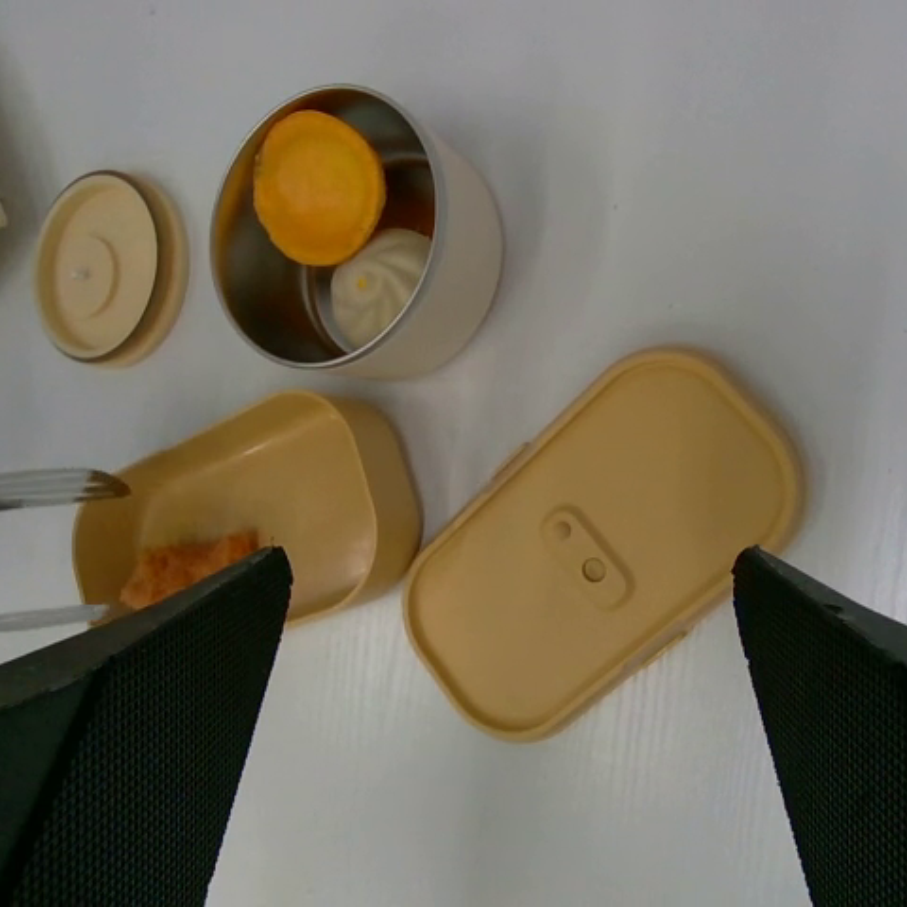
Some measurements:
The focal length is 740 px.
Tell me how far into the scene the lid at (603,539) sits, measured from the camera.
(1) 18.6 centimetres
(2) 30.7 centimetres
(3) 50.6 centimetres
(2)
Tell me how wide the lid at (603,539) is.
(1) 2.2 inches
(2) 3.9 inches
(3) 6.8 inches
(2)
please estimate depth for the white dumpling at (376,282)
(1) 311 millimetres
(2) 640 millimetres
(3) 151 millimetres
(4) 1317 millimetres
(1)
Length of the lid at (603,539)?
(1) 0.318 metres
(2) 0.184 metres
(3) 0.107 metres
(2)
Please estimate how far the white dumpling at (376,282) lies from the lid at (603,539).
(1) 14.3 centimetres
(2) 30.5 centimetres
(1)
